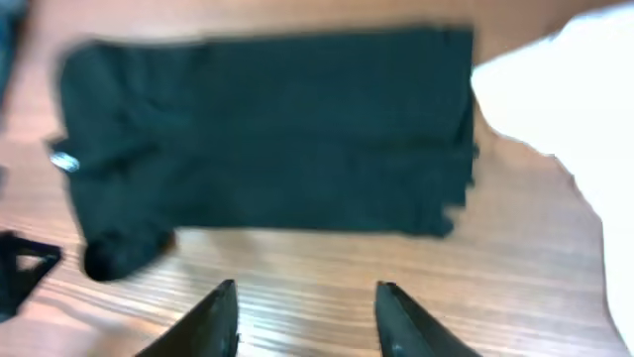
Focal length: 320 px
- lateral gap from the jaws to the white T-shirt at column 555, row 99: right 24.7 cm
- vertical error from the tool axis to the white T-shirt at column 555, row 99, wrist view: up 0.8 cm
